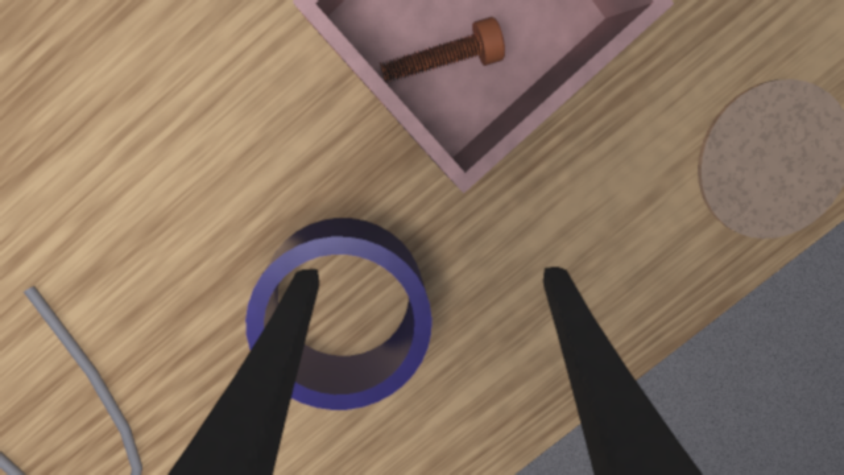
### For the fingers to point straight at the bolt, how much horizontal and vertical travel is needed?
12 millimeters to the right; 3 millimeters up

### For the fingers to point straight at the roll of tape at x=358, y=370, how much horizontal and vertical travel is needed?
39 millimeters to the left; 159 millimeters down

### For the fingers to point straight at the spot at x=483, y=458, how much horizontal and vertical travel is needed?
36 millimeters to the right; 240 millimeters down

